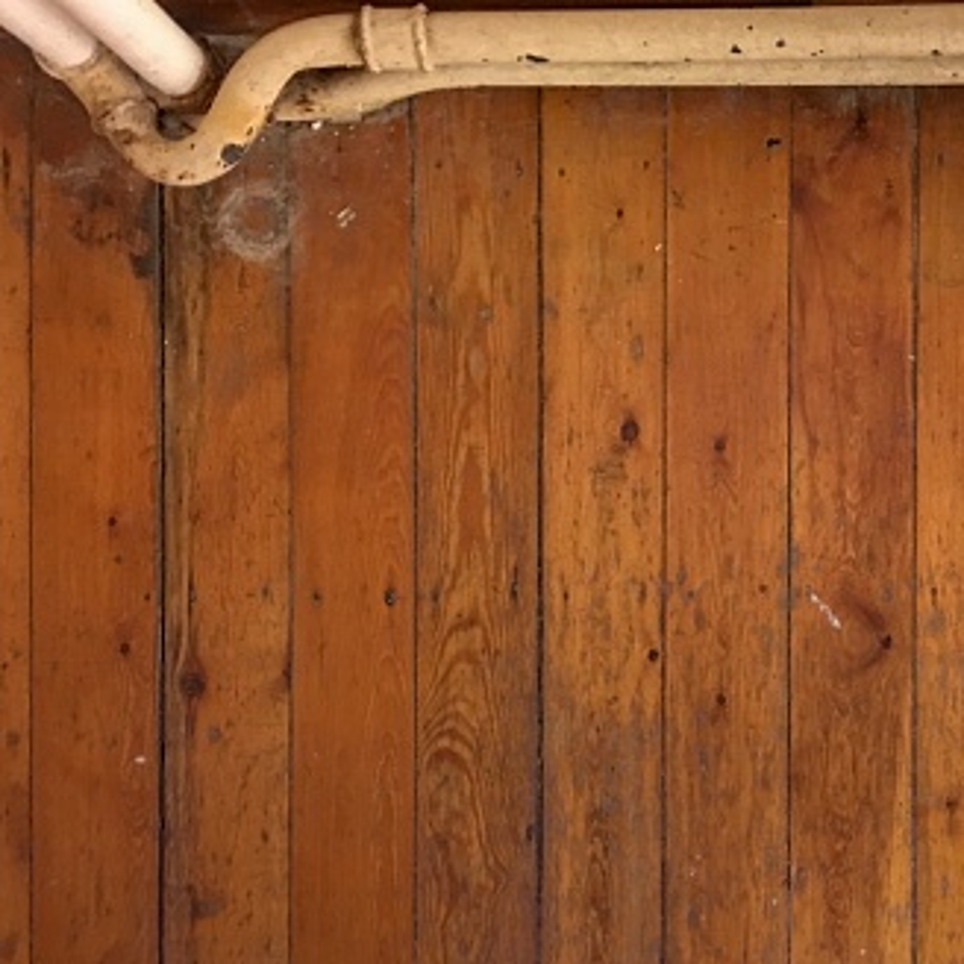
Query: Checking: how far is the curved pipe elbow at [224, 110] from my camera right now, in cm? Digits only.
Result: 134.6
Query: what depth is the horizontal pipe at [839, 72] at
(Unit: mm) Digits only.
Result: 1378
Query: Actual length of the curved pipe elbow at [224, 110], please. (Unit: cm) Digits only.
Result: 21.2
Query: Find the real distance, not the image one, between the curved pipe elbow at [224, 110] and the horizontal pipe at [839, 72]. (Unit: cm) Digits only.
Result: 49.0
